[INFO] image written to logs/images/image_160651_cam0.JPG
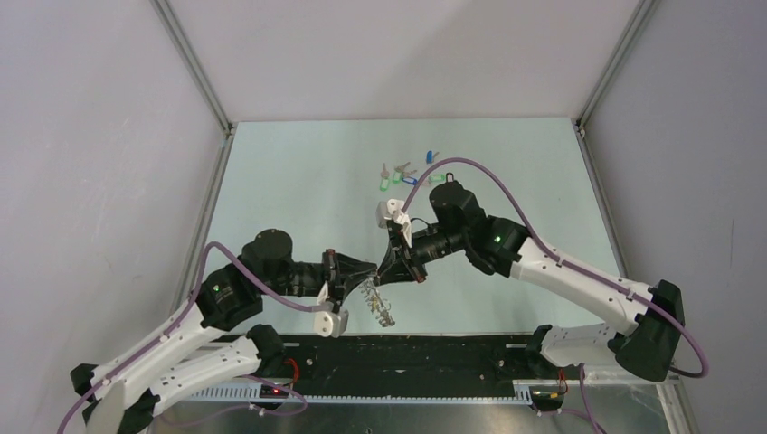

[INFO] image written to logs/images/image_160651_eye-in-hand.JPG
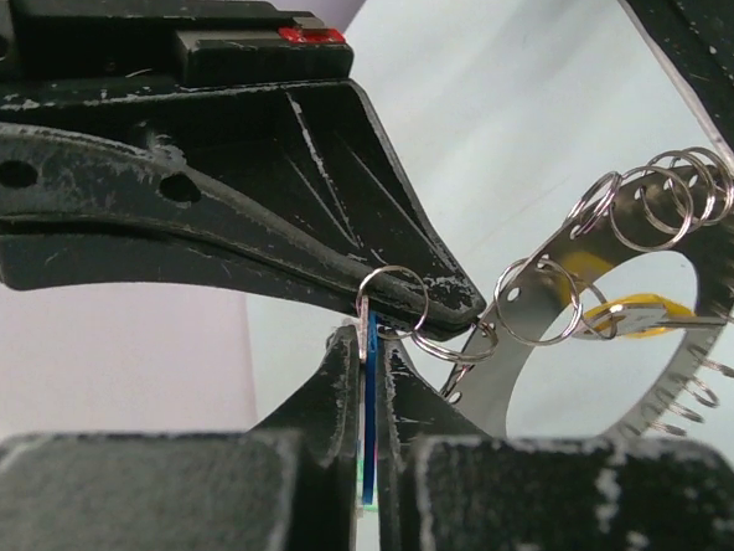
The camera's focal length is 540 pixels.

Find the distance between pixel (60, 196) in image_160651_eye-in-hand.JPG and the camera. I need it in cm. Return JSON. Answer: {"result_cm": 12.1}
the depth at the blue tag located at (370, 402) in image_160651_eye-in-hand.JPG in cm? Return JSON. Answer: {"result_cm": 9.3}
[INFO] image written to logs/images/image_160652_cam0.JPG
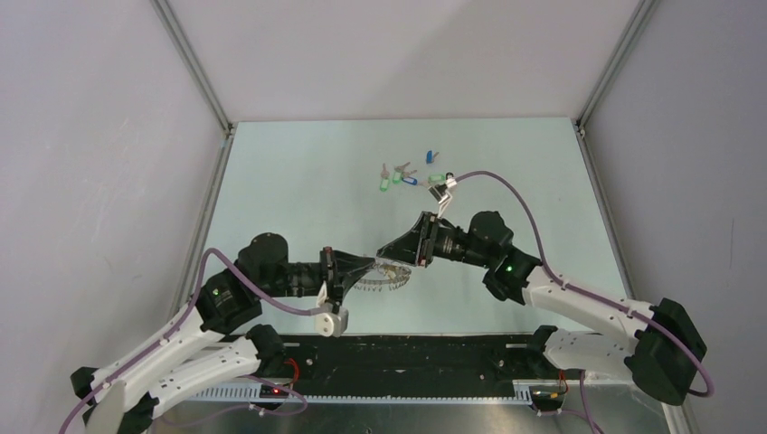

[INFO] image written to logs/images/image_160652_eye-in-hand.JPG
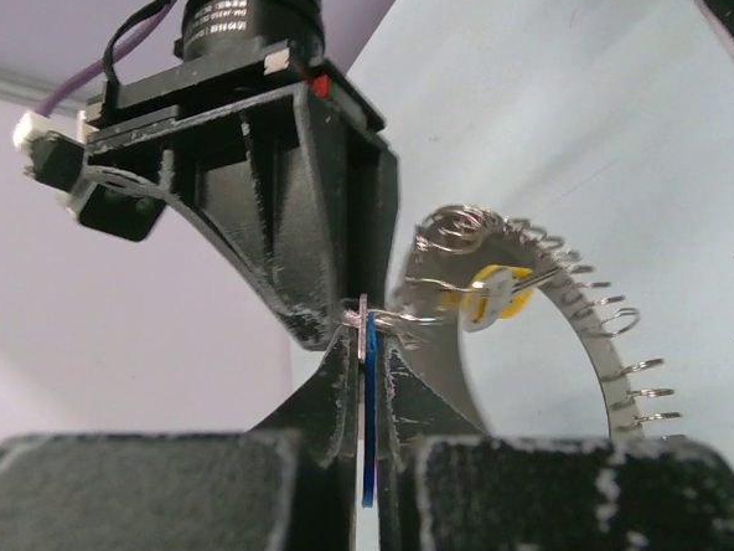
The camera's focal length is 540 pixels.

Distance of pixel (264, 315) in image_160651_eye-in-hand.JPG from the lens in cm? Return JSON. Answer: {"result_cm": 85.2}
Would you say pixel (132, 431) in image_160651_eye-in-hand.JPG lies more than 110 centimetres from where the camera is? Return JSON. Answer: {"result": false}
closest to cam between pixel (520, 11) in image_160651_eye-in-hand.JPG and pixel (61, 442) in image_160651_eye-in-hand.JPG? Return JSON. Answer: {"result": "pixel (61, 442) in image_160651_eye-in-hand.JPG"}
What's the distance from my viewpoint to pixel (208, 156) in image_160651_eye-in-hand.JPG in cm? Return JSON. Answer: {"result_cm": 14.2}
